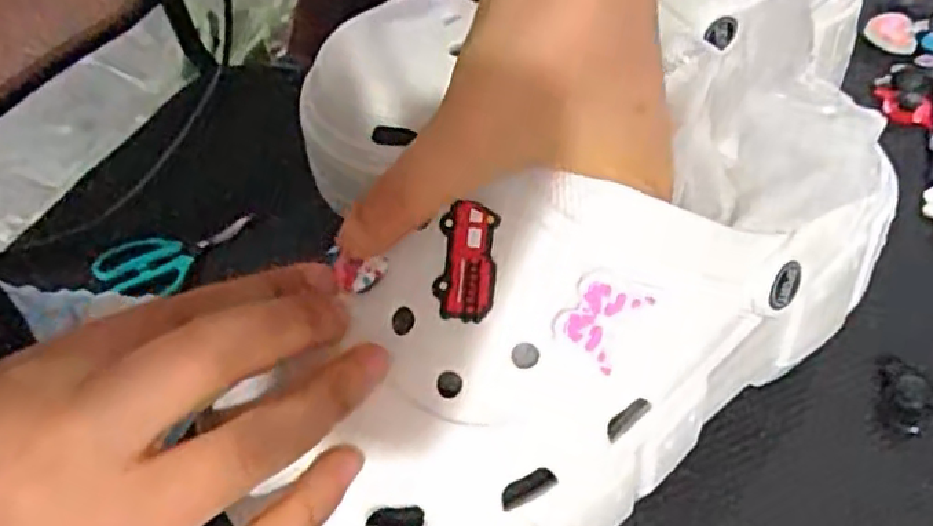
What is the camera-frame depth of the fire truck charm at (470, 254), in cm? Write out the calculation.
Opposite edges: (475, 201), (462, 321)
Physical size across the view: about 3.5 cm
Size in pixels = sqrt((475 - 462)^2 + (321 - 201)^2) = 121 px
Focal length: about 820 px
Distance from the camera = focal length * physical size / size in pixels = 820 * 3.5 / 121 = 23.7 cm
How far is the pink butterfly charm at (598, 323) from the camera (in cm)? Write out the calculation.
Opposite edges: (650, 288), (597, 372)
Physical size across the view: about 2.7 cm
Size in pixels = sqrt((650 - 597)^2 + (372 - 288)^2) = 99 px
Distance from the camera = focal length * physical size / size in pixels = 820 * 2.7 / 99 = 22.4 cm
